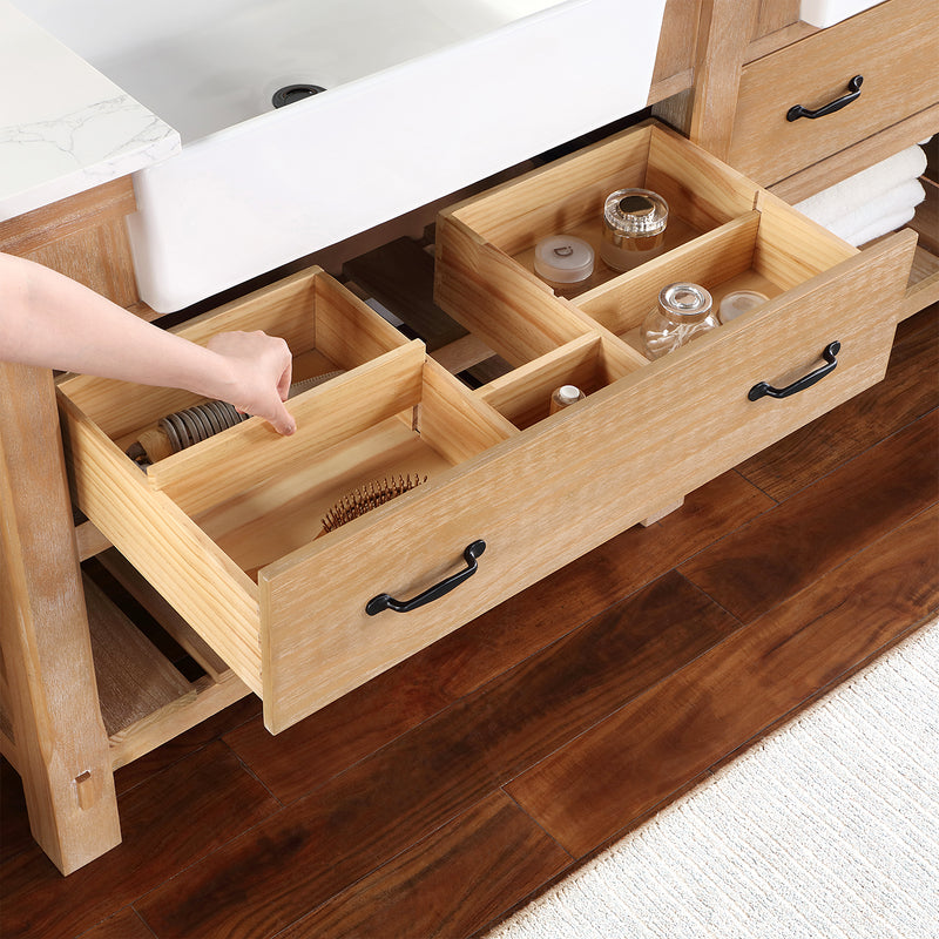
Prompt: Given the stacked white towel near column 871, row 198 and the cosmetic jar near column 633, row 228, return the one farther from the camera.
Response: The stacked white towel.

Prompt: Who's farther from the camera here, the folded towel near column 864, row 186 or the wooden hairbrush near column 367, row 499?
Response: The folded towel.

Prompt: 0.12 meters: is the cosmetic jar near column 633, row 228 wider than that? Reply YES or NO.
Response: NO.

